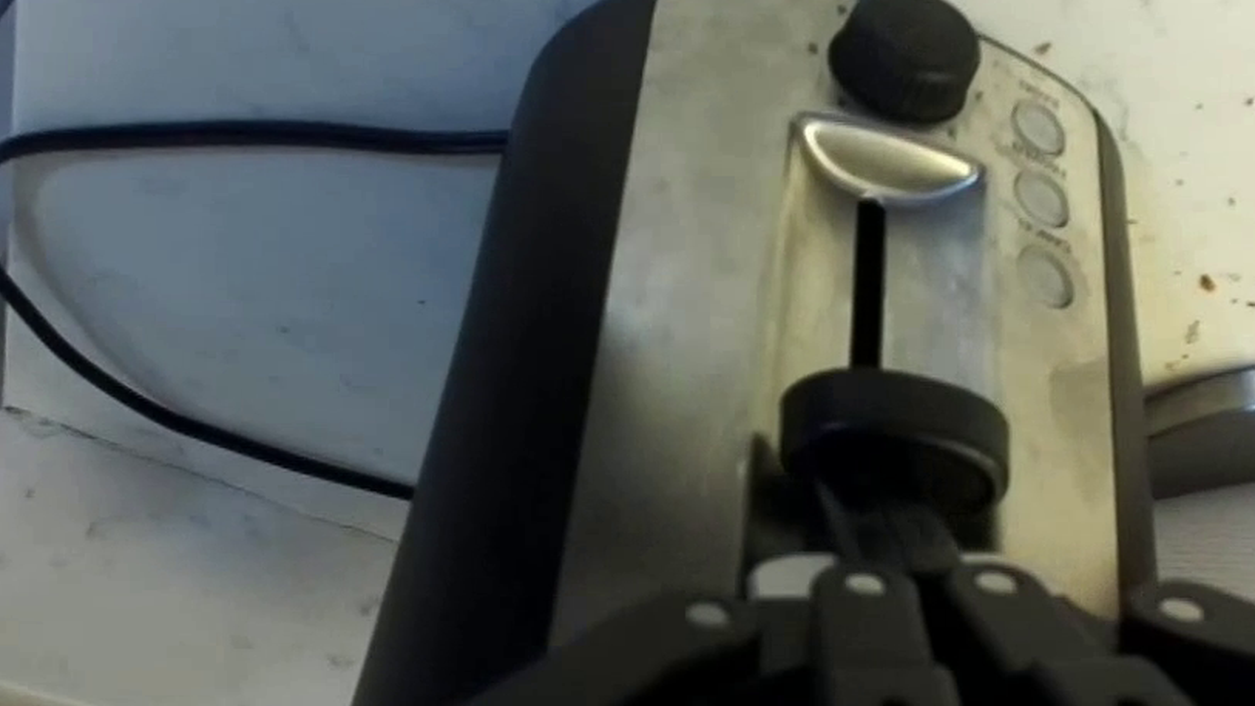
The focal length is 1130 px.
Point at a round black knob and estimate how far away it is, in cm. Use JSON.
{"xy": [903, 54], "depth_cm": 21.5}
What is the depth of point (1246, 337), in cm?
33.7
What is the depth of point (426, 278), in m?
0.365
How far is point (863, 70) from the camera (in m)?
0.220
